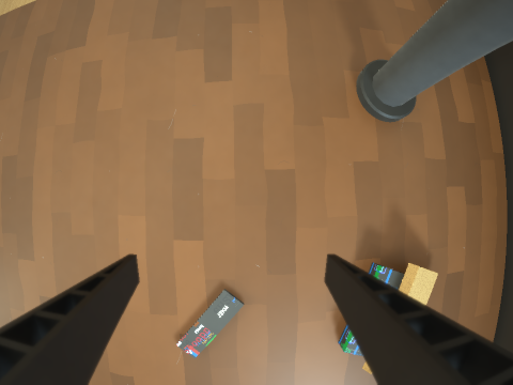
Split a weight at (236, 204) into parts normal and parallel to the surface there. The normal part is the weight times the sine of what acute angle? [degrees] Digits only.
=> 90
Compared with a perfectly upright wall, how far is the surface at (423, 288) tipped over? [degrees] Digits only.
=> 61
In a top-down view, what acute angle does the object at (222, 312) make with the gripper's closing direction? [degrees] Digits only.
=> 51
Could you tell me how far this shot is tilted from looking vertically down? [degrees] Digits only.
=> 3
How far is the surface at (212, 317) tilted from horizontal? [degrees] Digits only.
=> 1
